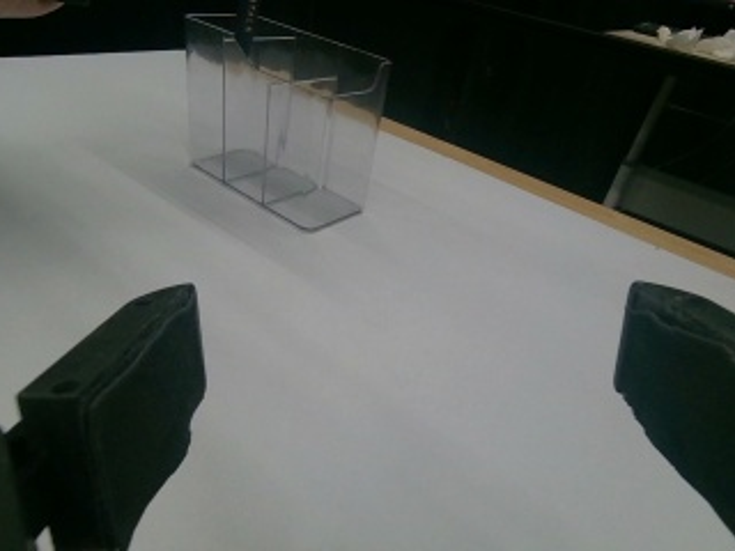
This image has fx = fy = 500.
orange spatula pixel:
Orange spatula not found
